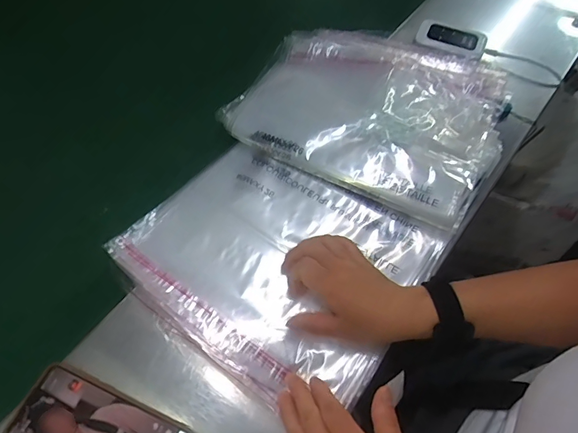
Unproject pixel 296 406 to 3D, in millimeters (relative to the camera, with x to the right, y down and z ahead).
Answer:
(7, 166, 372)

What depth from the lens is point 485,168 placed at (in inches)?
19.83

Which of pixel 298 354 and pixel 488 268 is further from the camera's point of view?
pixel 488 268

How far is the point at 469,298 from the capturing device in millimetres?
379

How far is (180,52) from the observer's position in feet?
3.50

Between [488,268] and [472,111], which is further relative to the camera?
[488,268]

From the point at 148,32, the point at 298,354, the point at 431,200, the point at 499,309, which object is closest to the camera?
the point at 499,309

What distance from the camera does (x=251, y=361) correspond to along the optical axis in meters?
0.41

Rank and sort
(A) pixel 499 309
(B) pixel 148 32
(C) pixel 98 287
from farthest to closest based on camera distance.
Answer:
1. (B) pixel 148 32
2. (C) pixel 98 287
3. (A) pixel 499 309

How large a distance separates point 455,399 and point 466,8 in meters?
0.74

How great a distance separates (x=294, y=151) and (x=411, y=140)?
5.34 inches

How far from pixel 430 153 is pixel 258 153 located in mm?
204

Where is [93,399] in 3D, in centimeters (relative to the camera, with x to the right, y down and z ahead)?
(-17.6, 16.4, 38.4)

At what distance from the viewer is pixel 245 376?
399mm

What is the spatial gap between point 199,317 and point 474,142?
1.227 ft

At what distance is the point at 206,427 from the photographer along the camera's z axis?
15.05 inches

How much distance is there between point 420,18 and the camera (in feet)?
2.83

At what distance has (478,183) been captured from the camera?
0.49 m

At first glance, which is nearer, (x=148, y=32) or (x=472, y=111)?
(x=472, y=111)

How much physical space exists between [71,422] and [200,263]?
0.18m

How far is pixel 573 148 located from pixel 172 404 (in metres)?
0.89

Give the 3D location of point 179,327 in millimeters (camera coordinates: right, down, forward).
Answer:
(-106, 108, 415)

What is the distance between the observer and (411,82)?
0.54m
